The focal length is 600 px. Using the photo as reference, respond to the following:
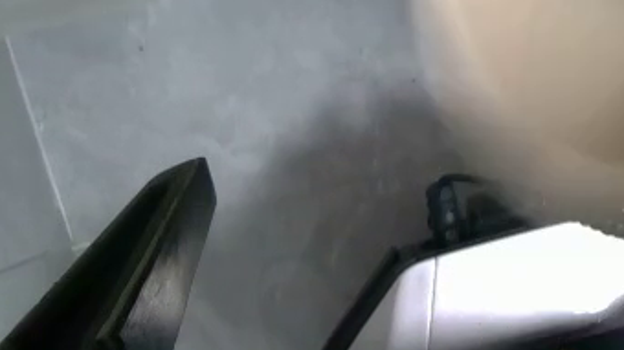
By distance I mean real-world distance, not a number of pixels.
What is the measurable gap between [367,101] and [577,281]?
0.314m

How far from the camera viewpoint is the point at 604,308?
1.515 ft

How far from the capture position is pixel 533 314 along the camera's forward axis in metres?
0.465

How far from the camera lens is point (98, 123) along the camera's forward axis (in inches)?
27.08

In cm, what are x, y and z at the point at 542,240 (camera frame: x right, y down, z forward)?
(17.8, 5.1, 44.1)

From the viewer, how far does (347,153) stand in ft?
2.240

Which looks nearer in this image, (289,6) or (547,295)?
(547,295)

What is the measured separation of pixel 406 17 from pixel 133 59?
0.980 ft

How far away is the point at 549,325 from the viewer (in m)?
0.469

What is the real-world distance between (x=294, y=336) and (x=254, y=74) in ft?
1.025

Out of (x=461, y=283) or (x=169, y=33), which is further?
(x=169, y=33)

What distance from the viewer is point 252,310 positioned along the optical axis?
0.719 metres

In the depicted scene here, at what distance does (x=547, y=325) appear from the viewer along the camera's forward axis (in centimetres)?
46.9

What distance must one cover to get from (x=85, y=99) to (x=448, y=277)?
44.6cm

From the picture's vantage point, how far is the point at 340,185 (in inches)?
27.12

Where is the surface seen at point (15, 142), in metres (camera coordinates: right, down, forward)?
(-0.303, -0.033, 0.662)

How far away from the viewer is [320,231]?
0.698m

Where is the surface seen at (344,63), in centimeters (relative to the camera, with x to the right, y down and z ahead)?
(3.7, -12.4, 66.8)

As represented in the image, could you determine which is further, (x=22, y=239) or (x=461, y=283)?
(x=22, y=239)

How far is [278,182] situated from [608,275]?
0.373 meters

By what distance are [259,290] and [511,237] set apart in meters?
0.354
